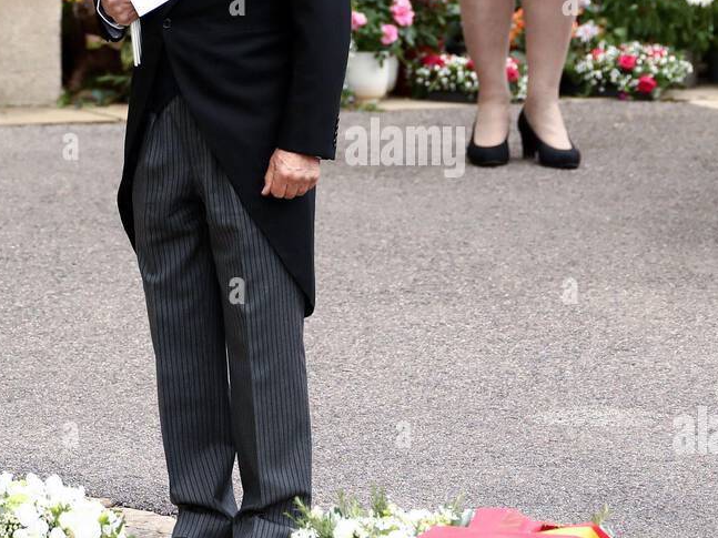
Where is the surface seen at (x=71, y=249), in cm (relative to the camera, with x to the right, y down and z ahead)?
(-90, -6, 1498)

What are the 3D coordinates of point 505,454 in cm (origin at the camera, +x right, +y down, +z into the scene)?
(34, 43, 1098)

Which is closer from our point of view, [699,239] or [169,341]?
[169,341]

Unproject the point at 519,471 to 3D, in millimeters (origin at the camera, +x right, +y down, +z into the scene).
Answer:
(362, 457, 10716)

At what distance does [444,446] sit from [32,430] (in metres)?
0.98

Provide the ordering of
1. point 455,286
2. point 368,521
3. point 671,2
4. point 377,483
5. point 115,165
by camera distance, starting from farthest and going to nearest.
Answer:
point 671,2 → point 115,165 → point 455,286 → point 377,483 → point 368,521

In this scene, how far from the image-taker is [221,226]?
9.31m

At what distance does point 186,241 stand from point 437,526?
1369 mm

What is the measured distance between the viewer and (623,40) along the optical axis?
842 inches

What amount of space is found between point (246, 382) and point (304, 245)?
0.29 m

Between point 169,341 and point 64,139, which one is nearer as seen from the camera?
point 169,341

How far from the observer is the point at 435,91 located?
818 inches

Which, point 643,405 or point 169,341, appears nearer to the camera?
point 169,341

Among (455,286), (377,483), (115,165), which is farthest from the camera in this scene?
(115,165)

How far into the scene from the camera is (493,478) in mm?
10623

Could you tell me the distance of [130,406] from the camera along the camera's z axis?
11692 millimetres

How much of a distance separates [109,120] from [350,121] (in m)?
1.01

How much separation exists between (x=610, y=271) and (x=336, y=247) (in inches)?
40.6

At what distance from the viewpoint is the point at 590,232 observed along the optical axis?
15.6 metres

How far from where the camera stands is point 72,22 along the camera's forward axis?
2075cm

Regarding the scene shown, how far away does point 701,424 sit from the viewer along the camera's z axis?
1145cm

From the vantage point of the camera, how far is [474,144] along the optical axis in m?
17.7

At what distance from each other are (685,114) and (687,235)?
4.54m
